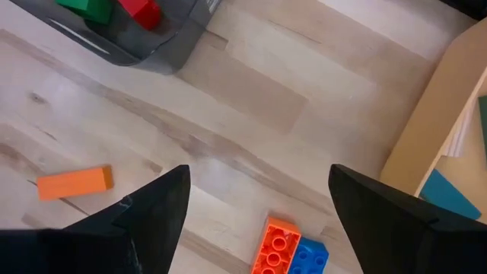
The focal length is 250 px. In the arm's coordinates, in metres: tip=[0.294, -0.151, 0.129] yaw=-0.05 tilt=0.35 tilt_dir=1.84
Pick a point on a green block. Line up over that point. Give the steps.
Green block: at (92, 14)
Going straight down, the gripper lands at: (269, 151)
Gap right in the image ≈ -0.163 m
Gap up in the image ≈ 0.126 m
Image right, in the arm's axes = (cos(yaw), sin(yaw)) = (cos(-0.05), sin(-0.05)) = (0.999, -0.050)
Image up, in the arm's axes = (-sin(yaw), cos(yaw)) = (0.050, 0.999)
Move = gap right × image right + gap up × image up = -0.163 × (0.999, -0.050) + 0.126 × (0.050, 0.999) = (-0.157, 0.134) m
Goal = tip + move = (0.294, -0.151) + (-0.157, 0.134) = (0.137, -0.017) m
Length of the move = √((-0.157)² + 0.134²) = 0.206 m
Lined up to begin with (within 0.02 m)? 0.206 ≥ 0.02, so no
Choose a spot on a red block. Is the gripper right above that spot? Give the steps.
Red block: at (148, 14)
Going straight down, the gripper lands at: (269, 151)
Gap right in the image ≈ -0.112 m
Gap up in the image ≈ 0.128 m
Image right, in the arm's axes = (cos(yaw), sin(yaw)) = (cos(-0.05), sin(-0.05)) = (0.999, -0.050)
Image up, in the arm's axes = (-sin(yaw), cos(yaw)) = (0.050, 0.999)
Move = gap right × image right + gap up × image up = -0.112 × (0.999, -0.050) + 0.128 × (0.050, 0.999) = (-0.105, 0.133) m
Goal = tip + move = (0.294, -0.151) + (-0.105, 0.133) = (0.189, -0.018) m
Length of the move = √((-0.105)² + 0.133²) = 0.169 m
Lined up (within 0.02 m)? 0.169 ≥ 0.02, so no
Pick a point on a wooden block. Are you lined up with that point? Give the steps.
Wooden block: at (90, 181)
Going straight down, the gripper lands at: (269, 151)
Gap right in the image ≈ -0.181 m
Gap up in the image ≈ -0.032 m
Image right, in the arm's axes = (cos(yaw), sin(yaw)) = (cos(-0.05), sin(-0.05)) = (0.999, -0.050)
Image up, in the arm's axes = (-sin(yaw), cos(yaw)) = (0.050, 0.999)
Move = gap right × image right + gap up × image up = -0.181 × (0.999, -0.050) + (-0.032) × (0.050, 0.999) = (-0.182, -0.023) m
Goal = tip + move = (0.294, -0.151) + (-0.182, -0.023) = (0.112, -0.174) m
Length of the move = √((-0.182)² + (-0.023)²) = 0.183 m
Lined up (within 0.02 m)? 0.183 ≥ 0.02, so no
